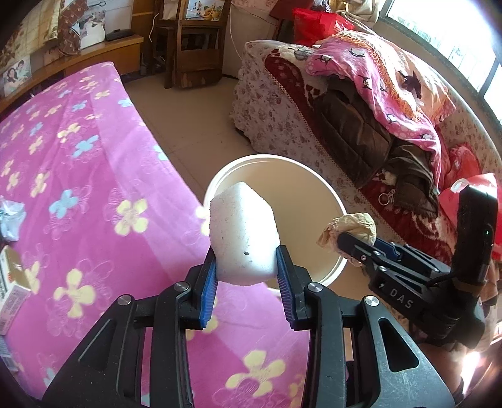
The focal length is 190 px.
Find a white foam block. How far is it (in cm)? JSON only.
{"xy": [243, 230], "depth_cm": 10.2}
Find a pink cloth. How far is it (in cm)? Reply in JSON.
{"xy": [112, 224], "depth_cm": 14.7}
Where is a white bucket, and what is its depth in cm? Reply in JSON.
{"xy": [304, 203], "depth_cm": 42.5}
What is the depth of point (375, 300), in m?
0.062
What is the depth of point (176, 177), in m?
0.195
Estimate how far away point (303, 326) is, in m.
0.064
